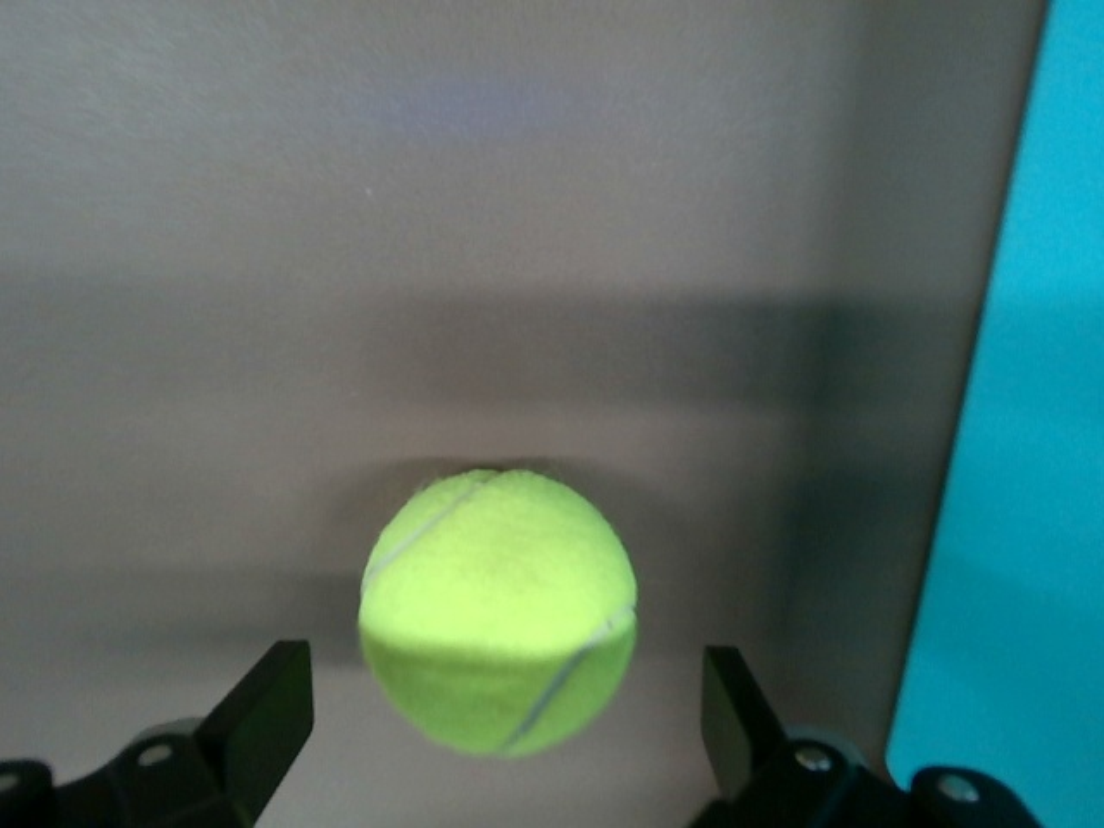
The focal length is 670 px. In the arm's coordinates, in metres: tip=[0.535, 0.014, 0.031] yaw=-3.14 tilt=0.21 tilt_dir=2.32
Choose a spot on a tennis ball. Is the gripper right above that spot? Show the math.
Tennis ball: at (501, 609)
Spot straight below the gripper: (512, 659)
Error right in the image ≈ -0.003 m
Error up in the image ≈ 0.020 m
Image right, in the arm's axes = (cos(yaw), sin(yaw)) = (cos(-3.14), sin(-3.14)) = (-1.000, -0.002)
Image up, in the arm's axes = (-sin(yaw), cos(yaw)) = (0.002, -1.000)
Move = error right × image right + error up × image up = -0.003 × (-1.000, -0.002) + 0.020 × (0.002, -1.000) = (0.003, -0.020) m
Goal = tip + move = (0.535, 0.014) + (0.003, -0.020) = (0.538, -0.006) m
Length of the move = √(0.003² + (-0.020)²) = 0.02022 m
Lined up (within 0.02 m)? 0.02022 ≥ 0.02, so no
